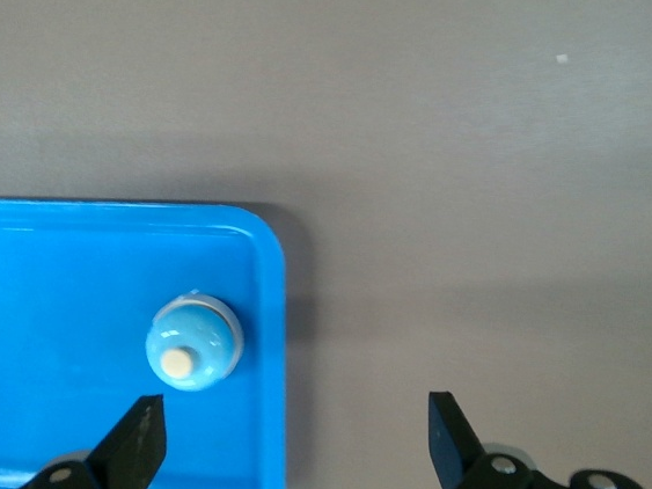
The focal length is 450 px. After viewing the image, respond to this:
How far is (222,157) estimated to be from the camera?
0.298 m

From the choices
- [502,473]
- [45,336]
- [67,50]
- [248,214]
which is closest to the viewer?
[502,473]

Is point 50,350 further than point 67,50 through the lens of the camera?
Yes

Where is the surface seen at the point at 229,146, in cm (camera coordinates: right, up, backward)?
(-6.4, 6.5, -29.6)

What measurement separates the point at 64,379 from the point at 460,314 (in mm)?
299

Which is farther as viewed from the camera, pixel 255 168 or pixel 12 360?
pixel 12 360

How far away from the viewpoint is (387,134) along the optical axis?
0.285 metres

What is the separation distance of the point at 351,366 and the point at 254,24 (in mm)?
237

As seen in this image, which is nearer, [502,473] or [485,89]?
[502,473]

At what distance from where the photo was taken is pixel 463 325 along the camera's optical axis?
0.999ft

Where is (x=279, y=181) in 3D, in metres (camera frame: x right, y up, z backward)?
(-0.031, 0.042, -0.297)

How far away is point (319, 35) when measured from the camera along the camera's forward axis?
27.7 cm

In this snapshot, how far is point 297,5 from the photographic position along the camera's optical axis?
275mm

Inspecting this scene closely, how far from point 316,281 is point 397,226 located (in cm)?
6.6

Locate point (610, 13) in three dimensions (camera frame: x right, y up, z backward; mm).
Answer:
(168, 136, -259)

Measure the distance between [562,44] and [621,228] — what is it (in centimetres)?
12.0

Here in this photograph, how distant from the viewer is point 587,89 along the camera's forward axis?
0.881 ft

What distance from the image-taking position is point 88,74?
29.6 centimetres

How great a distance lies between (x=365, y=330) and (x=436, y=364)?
0.054m

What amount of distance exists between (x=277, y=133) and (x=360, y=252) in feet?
0.313

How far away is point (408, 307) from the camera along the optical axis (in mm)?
306

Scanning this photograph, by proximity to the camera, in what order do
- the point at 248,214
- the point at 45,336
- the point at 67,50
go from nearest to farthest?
1. the point at 248,214
2. the point at 67,50
3. the point at 45,336

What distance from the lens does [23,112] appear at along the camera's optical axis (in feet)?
1.001
